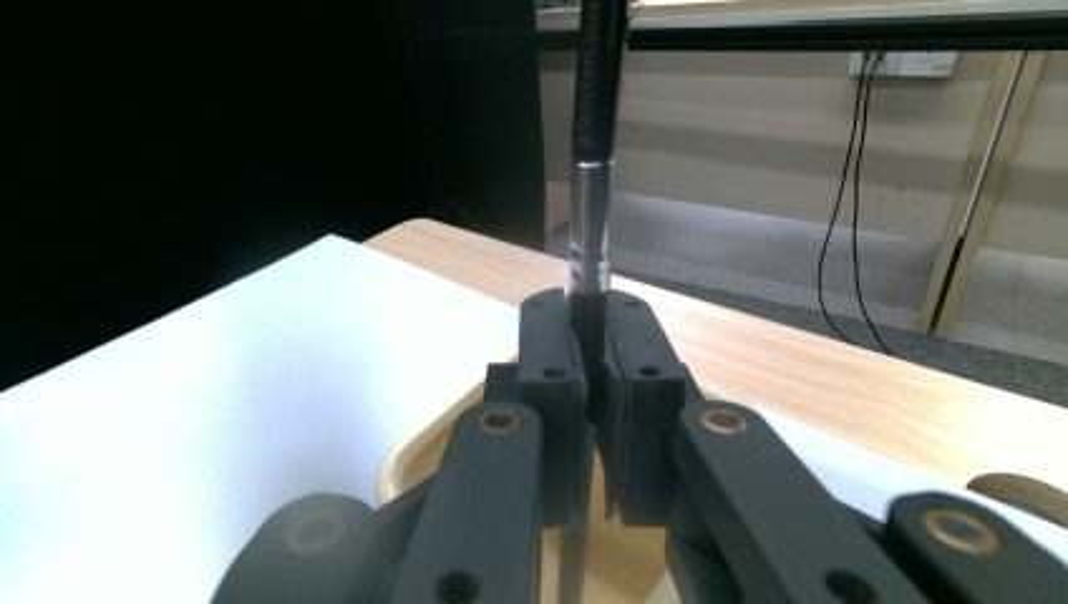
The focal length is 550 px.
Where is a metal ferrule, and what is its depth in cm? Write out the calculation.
Position in the image: (590, 172)
Edges: (587, 293), (593, 162)
Apparent size = √((593 − 587)² + (293 − 162)²) = 131 px
Physical size ≈ 2.1 cm
Depth = focal length × physical size ÷ apparent size = 550 × 2.1 ÷ 131 = 8.8 cm
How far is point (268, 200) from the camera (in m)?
1.086
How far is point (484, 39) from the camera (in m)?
1.132
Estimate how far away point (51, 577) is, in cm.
25.2
